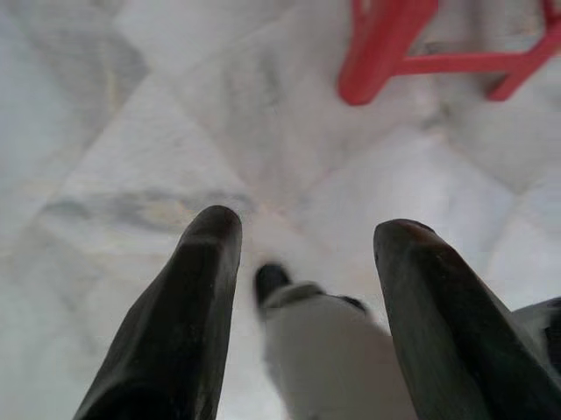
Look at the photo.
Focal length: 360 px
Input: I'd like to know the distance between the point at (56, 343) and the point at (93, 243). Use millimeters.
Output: Approx. 184 millimetres.
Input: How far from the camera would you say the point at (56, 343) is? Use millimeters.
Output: Approx. 622 millimetres.
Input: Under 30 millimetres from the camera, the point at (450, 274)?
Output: No.
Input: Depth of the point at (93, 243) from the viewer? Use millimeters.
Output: Approx. 637 millimetres.
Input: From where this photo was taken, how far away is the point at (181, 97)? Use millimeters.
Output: Approx. 666 millimetres.
